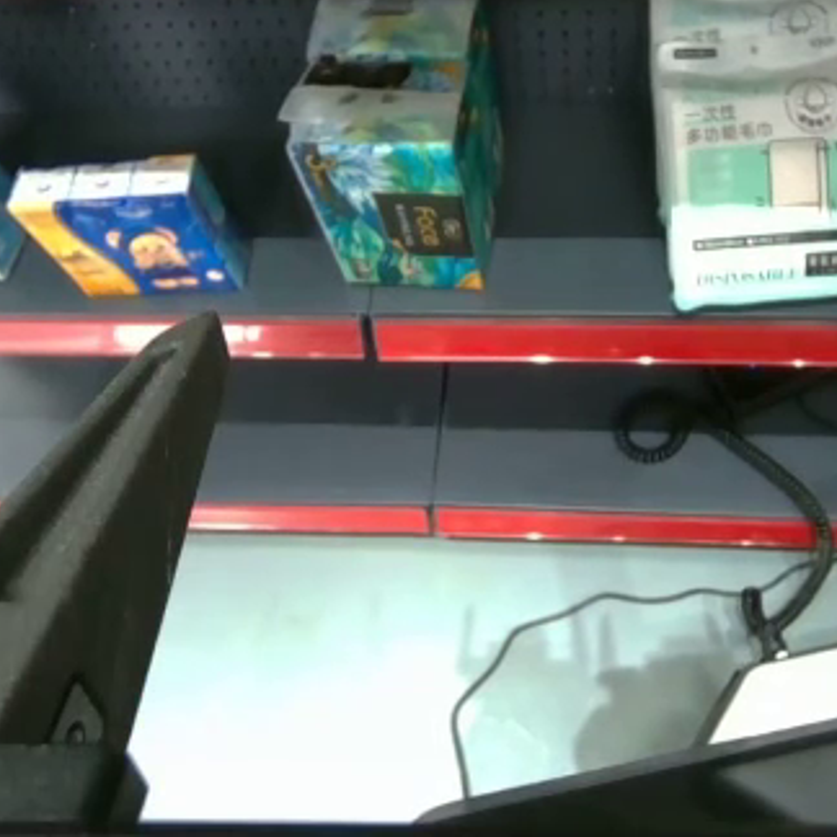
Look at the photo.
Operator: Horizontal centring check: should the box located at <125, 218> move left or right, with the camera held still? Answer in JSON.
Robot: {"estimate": "right"}
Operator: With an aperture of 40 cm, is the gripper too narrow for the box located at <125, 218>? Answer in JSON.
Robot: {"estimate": false}
